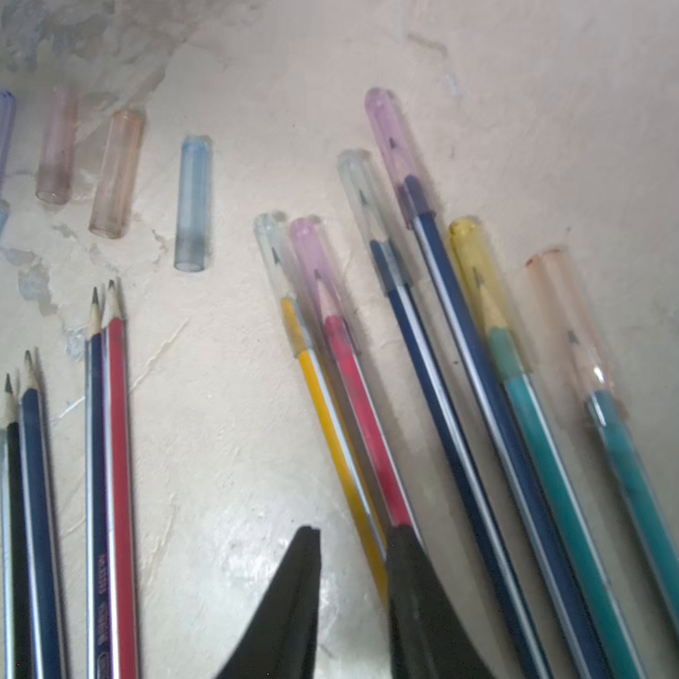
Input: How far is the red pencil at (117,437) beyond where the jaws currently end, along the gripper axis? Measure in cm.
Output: approximately 4.2 centimetres
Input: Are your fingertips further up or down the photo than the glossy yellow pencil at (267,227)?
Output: down
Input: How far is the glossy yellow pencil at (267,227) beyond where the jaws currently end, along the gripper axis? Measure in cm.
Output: approximately 7.8 centimetres
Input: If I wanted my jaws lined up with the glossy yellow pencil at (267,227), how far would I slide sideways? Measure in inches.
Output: 1.3 inches to the left
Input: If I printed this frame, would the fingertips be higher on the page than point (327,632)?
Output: yes
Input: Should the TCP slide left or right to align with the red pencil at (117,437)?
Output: left
